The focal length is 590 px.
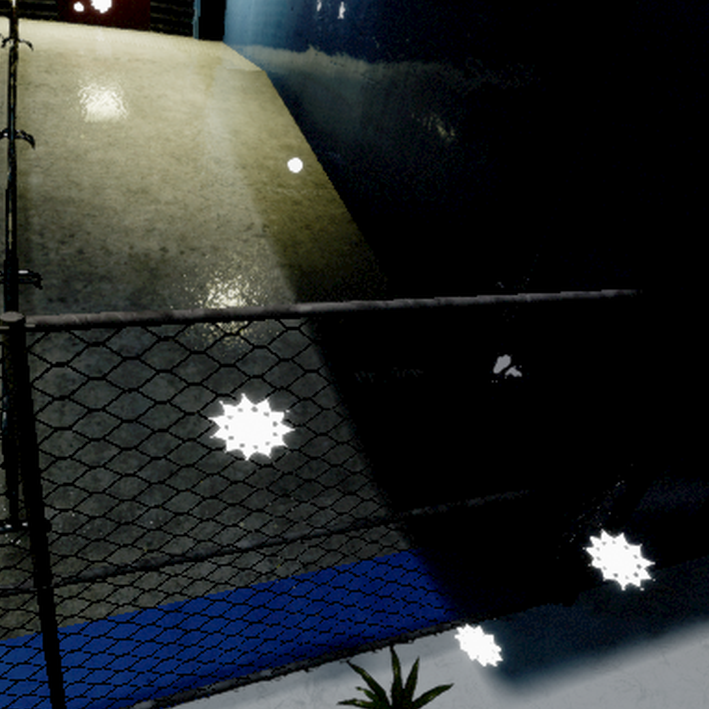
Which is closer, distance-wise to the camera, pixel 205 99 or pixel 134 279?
pixel 134 279

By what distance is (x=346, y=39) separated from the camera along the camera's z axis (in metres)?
6.12

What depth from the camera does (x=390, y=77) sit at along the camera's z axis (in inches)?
214

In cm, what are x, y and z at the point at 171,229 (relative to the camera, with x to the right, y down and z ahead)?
(-173, -118, 534)

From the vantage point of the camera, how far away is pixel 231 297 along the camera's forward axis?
4953mm

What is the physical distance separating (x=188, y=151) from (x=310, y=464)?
408 centimetres

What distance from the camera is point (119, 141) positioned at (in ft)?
20.0

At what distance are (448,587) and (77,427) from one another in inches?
98.1

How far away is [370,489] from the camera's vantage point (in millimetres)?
4092

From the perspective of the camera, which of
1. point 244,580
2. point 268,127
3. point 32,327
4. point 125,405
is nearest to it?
point 32,327

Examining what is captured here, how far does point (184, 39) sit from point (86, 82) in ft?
12.0

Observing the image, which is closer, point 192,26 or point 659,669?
point 659,669

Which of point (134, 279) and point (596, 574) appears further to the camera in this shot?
point (134, 279)

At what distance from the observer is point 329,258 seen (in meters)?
5.72

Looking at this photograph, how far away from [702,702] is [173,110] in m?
7.12

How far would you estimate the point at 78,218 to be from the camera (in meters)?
5.07

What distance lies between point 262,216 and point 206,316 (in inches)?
179

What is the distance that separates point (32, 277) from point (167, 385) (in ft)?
4.78

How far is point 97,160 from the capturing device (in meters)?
5.74

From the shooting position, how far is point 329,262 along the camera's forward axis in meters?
5.68

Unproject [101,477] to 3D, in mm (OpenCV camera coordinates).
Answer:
(-1573, 751, 3535)

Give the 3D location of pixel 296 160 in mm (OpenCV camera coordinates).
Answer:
(-672, -2153, 6411)

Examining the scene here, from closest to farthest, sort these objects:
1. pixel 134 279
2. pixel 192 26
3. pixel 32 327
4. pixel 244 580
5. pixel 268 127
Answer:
pixel 32 327 < pixel 244 580 < pixel 134 279 < pixel 268 127 < pixel 192 26
